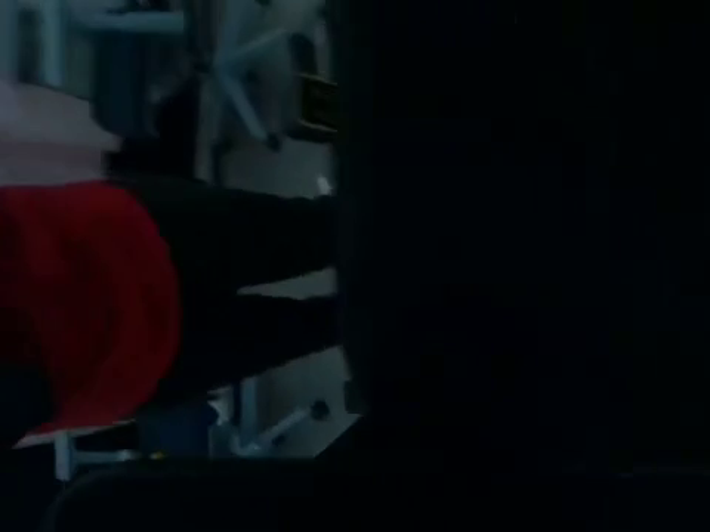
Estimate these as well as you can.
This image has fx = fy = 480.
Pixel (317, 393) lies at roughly 173 cm from the camera.
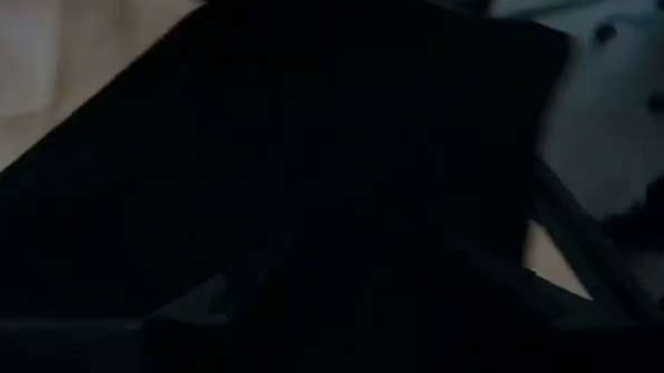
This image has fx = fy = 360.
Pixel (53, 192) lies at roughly 16 cm from the camera.
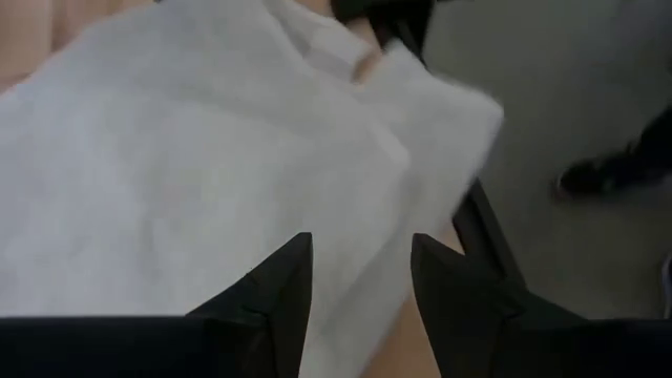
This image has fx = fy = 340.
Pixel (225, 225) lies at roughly 16 cm from the camera.
